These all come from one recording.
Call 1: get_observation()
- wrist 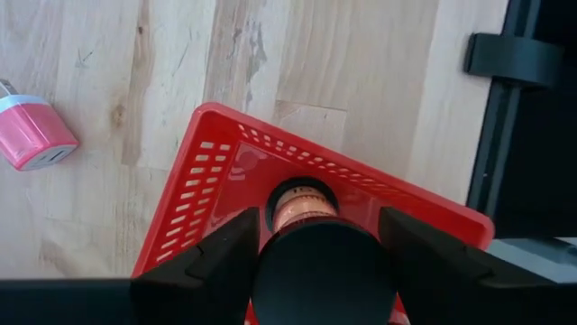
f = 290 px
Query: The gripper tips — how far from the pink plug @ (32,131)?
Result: 160 mm
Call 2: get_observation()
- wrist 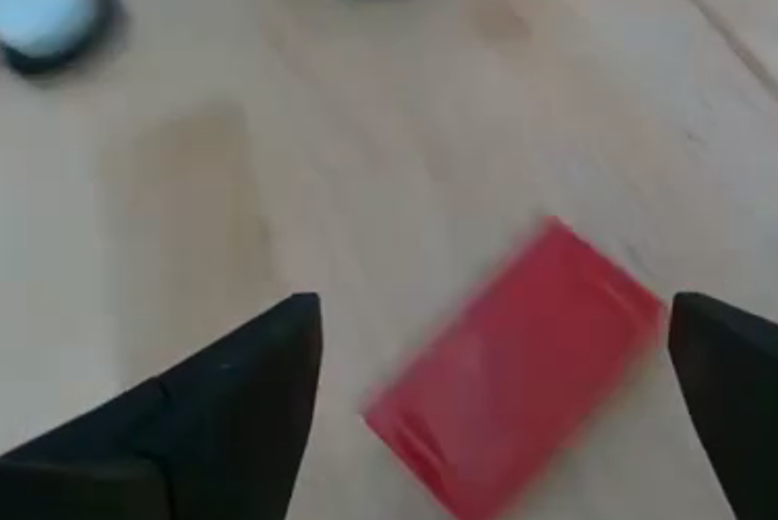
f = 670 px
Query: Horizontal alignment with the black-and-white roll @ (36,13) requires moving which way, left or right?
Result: Left
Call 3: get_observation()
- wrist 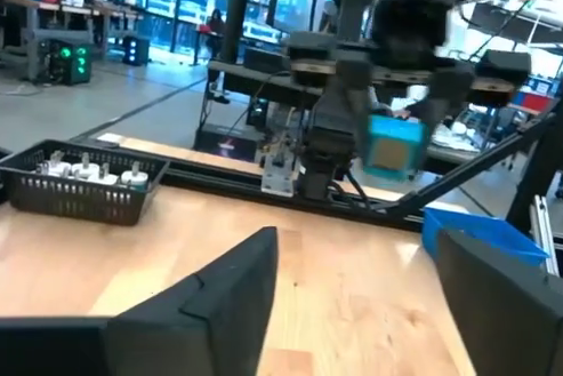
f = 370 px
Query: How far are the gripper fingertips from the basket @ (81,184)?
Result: 392 mm
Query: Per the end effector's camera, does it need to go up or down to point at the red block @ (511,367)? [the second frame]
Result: Down
